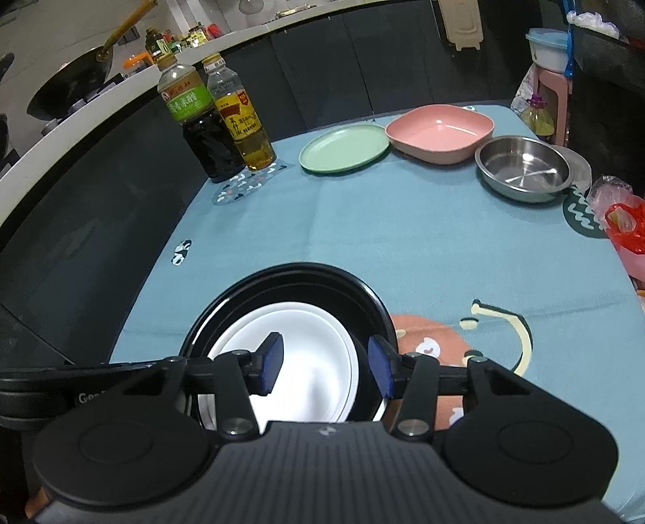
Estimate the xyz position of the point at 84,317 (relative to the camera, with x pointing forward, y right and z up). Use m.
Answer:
(0.359, -0.382, -0.079)

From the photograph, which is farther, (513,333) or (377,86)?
(377,86)

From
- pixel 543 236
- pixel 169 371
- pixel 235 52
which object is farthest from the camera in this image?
pixel 235 52

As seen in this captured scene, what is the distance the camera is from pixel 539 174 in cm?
27.3

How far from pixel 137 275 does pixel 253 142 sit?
0.319 metres

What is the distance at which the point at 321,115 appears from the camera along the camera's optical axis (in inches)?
58.43

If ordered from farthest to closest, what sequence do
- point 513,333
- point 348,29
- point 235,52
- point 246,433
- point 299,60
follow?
1. point 299,60
2. point 348,29
3. point 235,52
4. point 513,333
5. point 246,433

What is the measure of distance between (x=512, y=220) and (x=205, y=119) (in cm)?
46.0

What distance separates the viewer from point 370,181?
35.7 centimetres

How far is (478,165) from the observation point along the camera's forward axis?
0.918 feet

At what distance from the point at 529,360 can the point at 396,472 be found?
18.3 centimetres

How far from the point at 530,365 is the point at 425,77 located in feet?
4.978

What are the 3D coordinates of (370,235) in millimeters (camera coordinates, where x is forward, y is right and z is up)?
(298, 45, 32)

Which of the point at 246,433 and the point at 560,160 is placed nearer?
the point at 246,433

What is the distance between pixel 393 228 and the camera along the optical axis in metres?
0.293

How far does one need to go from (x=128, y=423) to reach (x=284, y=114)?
143.1 cm

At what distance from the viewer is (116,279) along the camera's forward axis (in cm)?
43.1

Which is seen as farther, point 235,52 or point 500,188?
point 235,52

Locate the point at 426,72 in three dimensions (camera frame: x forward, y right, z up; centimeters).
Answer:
(120.6, 50.6, 97.4)

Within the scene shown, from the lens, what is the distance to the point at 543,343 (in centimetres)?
17.0

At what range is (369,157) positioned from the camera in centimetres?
37.4

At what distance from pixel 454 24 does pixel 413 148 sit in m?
1.165

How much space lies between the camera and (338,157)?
16.37 inches
